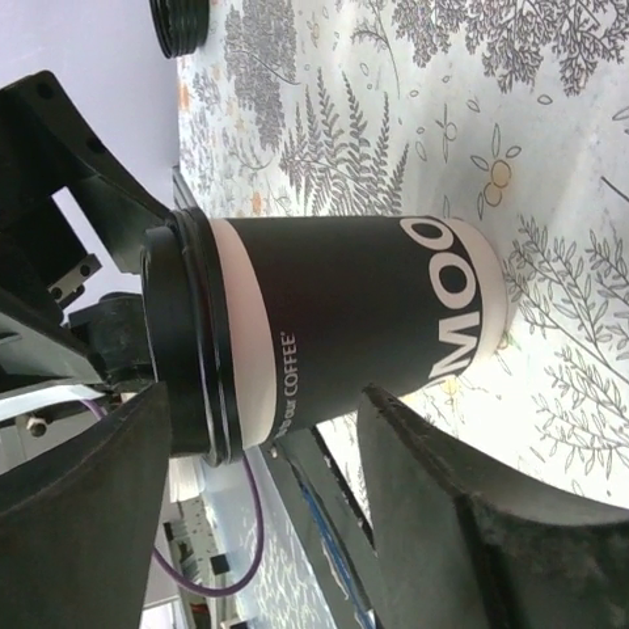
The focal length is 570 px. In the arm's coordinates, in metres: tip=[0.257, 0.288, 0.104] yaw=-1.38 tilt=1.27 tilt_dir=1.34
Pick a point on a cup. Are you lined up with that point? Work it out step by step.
Cup: pixel (334, 328)
Going straight down, the gripper lands at: (567, 330)
Gap right in the image ≈ -0.016 m
Gap up in the image ≈ 0.006 m
Image right, in the arm's axes = (cos(yaw), sin(yaw)) = (cos(-1.38), sin(-1.38)) = (0.190, -0.982)
Image up, in the arm's axes = (-sin(yaw), cos(yaw)) = (0.982, 0.190)
Move = gap right × image right + gap up × image up = -0.016 × (0.190, -0.982) + 0.006 × (0.982, 0.190) = (0.003, 0.017) m
Target = tip + move = (0.257, 0.288) + (0.003, 0.017) = (0.260, 0.305) m
Length of the move = √(0.003² + 0.017²) = 0.017 m
Lined up (within 0.02 m)? 0.017 < 0.02, so yes
